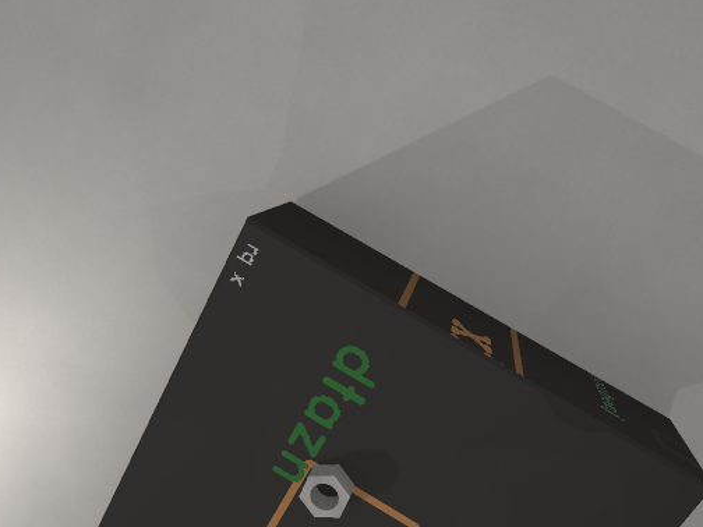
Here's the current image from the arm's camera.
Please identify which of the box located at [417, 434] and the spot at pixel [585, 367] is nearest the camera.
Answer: Of the spot at pixel [585, 367] and the box located at [417, 434], the one nearer the lens is the box located at [417, 434].
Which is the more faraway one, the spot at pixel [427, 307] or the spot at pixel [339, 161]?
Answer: Of the pair the spot at pixel [427, 307] and the spot at pixel [339, 161], the one farther out is the spot at pixel [339, 161].
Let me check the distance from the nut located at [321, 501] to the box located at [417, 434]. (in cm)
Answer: The nut located at [321, 501] and the box located at [417, 434] sit about 2.6 centimeters from each other.
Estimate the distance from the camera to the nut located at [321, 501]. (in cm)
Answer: The distance between the lens and the nut located at [321, 501] is 13.8 centimeters.
